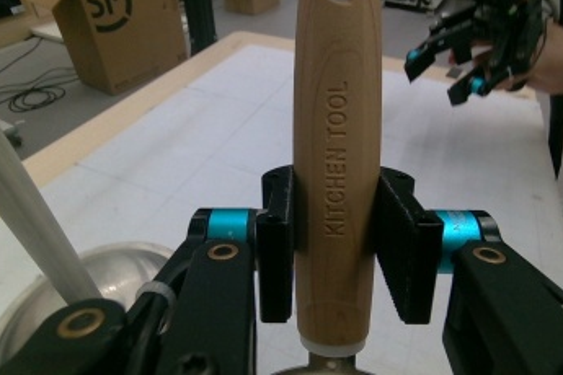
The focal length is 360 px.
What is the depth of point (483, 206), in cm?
36.7
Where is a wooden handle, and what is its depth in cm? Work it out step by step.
Position in the image: (336, 100)
Edge pixels: (294, 170), (377, 170)
Size in the image = 377 - 294 = 83 px
Physical size ≈ 2.0 cm
Depth = focal length * physical size / size in the image = 360 * 2.0 / 83 = 8.7 cm
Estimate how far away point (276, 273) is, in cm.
7.2
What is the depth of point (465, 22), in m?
0.376
